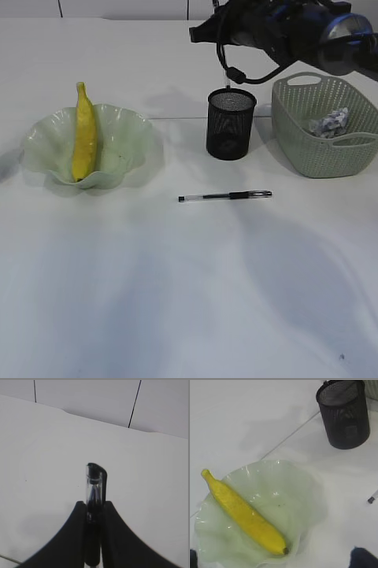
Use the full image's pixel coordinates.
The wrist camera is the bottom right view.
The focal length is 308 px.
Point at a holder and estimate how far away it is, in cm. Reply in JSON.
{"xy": [344, 410], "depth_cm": 52.7}
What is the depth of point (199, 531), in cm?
52.1
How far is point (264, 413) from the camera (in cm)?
75.6
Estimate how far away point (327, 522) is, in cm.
50.8
